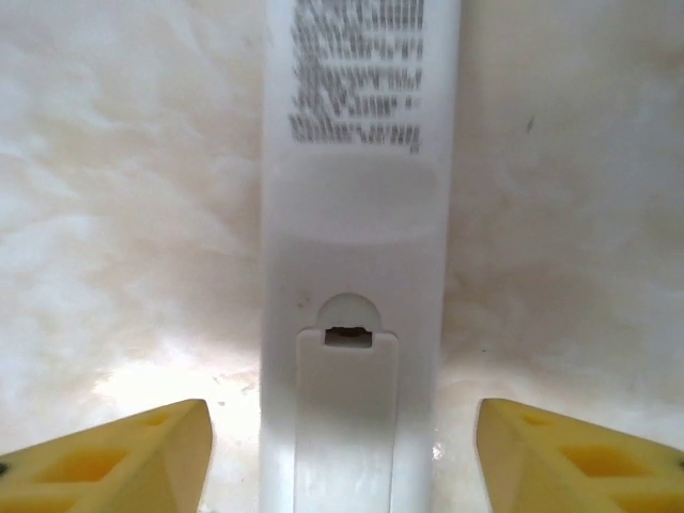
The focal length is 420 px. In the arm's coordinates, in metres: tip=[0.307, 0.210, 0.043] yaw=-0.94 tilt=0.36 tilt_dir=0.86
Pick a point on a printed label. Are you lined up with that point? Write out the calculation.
Printed label: at (357, 70)
Where the gripper would land: (349, 393)
Error right in the image ≈ 0.003 m
Error up in the image ≈ 0.080 m
Image right, in the arm's axes = (cos(yaw), sin(yaw)) = (cos(-0.94), sin(-0.94)) = (0.590, -0.808)
Image up, in the arm's axes = (-sin(yaw), cos(yaw)) = (0.808, 0.590)
Move = error right · image right + error up · image up = 0.003 · (0.590, -0.808) + 0.080 · (0.808, 0.590) = (0.066, 0.045) m
New position = tip + move = (0.307, 0.210) + (0.066, 0.045) = (0.373, 0.255) m
Distance to move = √(0.066² + 0.045²) = 0.080 m
Lined up (within 0.02 m)? 0.080 ≥ 0.02, so no
